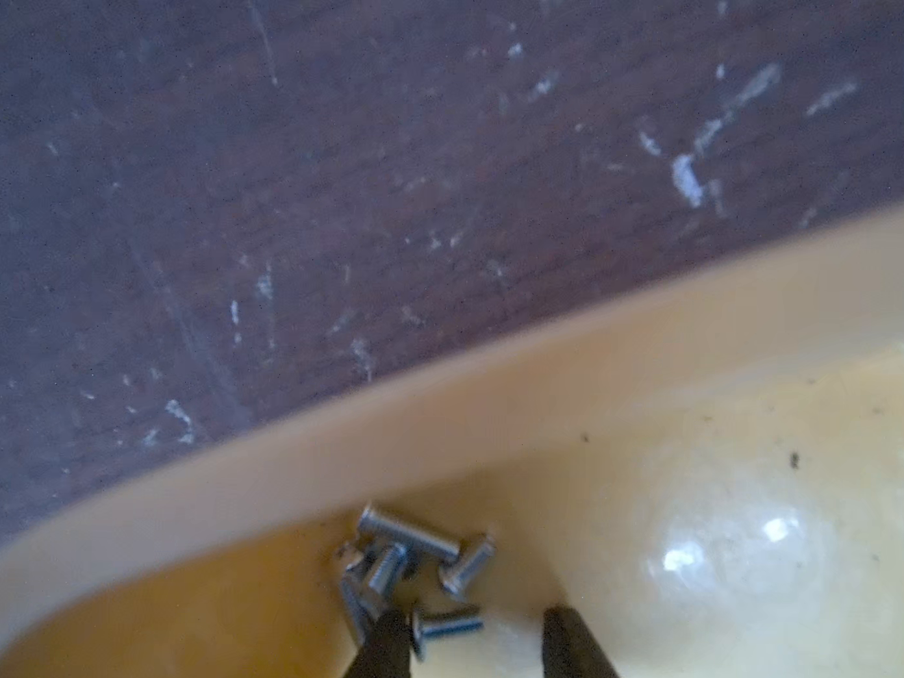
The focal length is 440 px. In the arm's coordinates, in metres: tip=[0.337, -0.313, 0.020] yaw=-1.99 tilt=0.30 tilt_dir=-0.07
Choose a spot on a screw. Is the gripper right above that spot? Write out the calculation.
Screw: at (459, 575)
Spot straight below the gripper: (470, 629)
Gap right in the picture ~ -0.003 m
Gap up in the picture ~ 0.013 m
Picture right, in the arm's axes = (cos(yaw), sin(yaw)) = (cos(-1.99), sin(-1.99)) = (-0.407, -0.913)
Picture up, in the arm's axes = (-sin(yaw), cos(yaw)) = (0.913, -0.407)
Move = gap right * picture right + gap up * picture up = -0.003 * (-0.407, -0.913) + 0.013 * (0.913, -0.407) = (0.013, -0.003) m
New position = tip + move = (0.337, -0.313) + (0.013, -0.003) = (0.350, -0.316) m
Length of the move = sqrt(0.013**2 + (-0.003)**2) = 0.013 m
Lined up (within 0.02 m)? 0.013 < 0.02, so yes
